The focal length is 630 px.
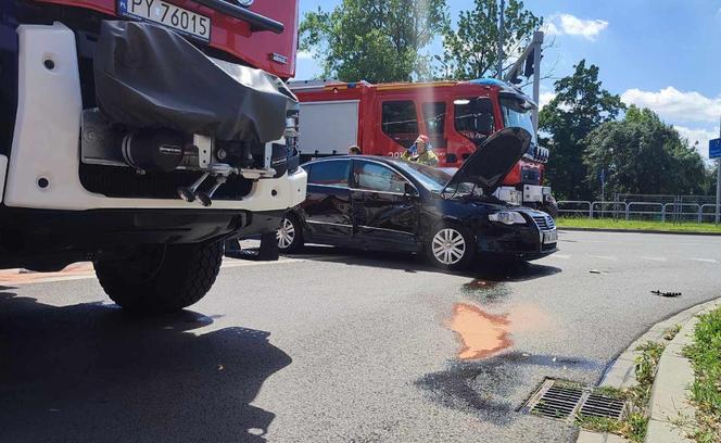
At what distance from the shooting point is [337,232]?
867 centimetres

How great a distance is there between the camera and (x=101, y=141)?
274cm

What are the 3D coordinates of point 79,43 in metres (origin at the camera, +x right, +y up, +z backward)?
(-1.22, 0.77, -2.72)

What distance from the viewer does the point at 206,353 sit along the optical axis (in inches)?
157

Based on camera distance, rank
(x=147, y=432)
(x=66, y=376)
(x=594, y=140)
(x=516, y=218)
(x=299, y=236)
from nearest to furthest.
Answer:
(x=147, y=432), (x=66, y=376), (x=516, y=218), (x=299, y=236), (x=594, y=140)

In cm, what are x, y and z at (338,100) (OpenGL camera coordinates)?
(-47, 253, -1310)

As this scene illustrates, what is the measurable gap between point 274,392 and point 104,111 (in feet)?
5.48

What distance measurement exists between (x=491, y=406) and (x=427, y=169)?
18.9 ft

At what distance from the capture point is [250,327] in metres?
4.70

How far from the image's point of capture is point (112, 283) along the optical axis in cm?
472

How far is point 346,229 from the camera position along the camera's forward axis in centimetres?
858

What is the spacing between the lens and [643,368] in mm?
3820

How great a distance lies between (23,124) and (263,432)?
5.43 feet

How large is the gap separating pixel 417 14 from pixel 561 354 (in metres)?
39.1

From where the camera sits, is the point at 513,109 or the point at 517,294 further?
the point at 513,109

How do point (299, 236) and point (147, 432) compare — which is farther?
point (299, 236)

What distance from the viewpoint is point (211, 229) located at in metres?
3.55

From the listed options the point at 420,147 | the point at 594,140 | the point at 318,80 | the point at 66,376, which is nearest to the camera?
the point at 66,376

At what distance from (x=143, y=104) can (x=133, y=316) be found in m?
2.59

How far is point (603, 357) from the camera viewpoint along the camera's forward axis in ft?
13.9

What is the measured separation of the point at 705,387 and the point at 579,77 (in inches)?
1985

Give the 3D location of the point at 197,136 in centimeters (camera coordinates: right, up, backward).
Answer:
(-75, 39, -288)

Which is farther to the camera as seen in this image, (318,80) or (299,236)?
(318,80)
